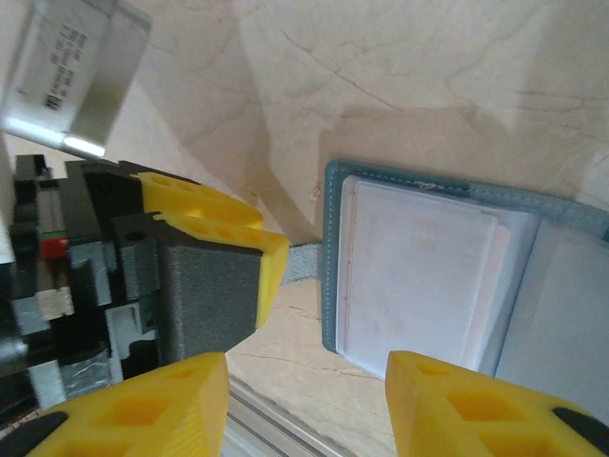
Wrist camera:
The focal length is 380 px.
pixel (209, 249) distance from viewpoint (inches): 4.7
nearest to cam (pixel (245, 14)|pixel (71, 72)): pixel (71, 72)
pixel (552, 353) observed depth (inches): 5.3
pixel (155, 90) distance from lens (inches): 8.3
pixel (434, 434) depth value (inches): 2.4
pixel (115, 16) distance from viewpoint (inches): 3.6
